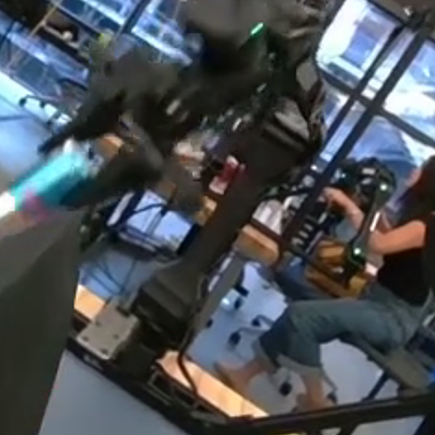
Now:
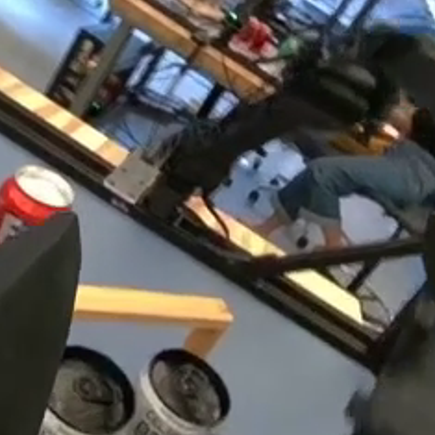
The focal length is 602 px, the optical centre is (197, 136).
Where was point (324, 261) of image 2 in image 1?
[301, 425]
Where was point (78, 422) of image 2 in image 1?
out of view
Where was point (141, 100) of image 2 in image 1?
[121, 237]
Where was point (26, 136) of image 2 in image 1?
hidden
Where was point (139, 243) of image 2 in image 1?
[111, 405]
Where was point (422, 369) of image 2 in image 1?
out of view
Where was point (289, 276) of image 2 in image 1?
out of view
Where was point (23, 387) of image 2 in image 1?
on the gripper
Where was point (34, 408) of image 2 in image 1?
on the gripper
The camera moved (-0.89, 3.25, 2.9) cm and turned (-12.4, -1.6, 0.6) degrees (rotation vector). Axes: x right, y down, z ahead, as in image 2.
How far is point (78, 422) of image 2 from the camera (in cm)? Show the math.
Match in image 1: out of view, so can't triangulate
Depth ~ 29.5 cm
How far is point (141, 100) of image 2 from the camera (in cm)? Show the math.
Match in image 1: (121, 237)
Lens distortion: small
With the camera's turn undone = (121, 237) rotated by (12.4, 1.6, -0.6) degrees = (139, 106)
Shift in y = 106 - 100 = 6 px, too small to triangulate
Depth ~ 333.3 cm
